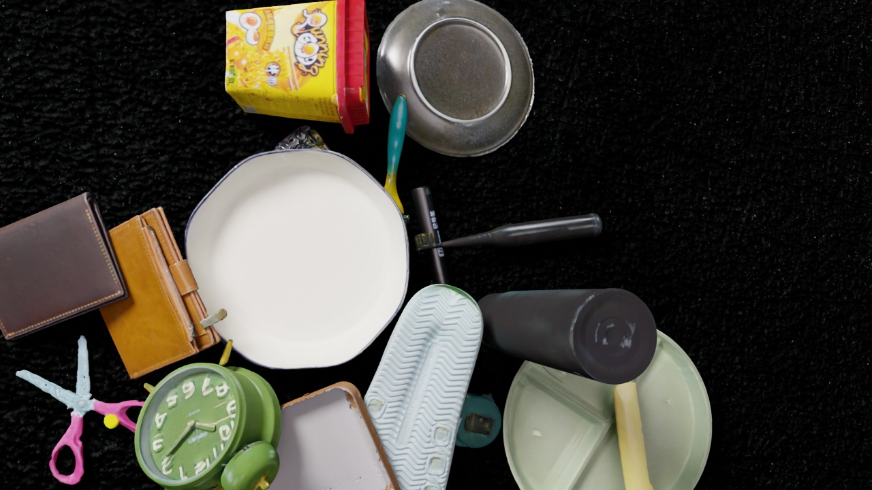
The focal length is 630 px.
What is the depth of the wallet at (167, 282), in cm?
55.1
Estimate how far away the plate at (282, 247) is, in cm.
58.7
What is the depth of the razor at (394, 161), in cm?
64.1
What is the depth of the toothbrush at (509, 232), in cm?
66.0
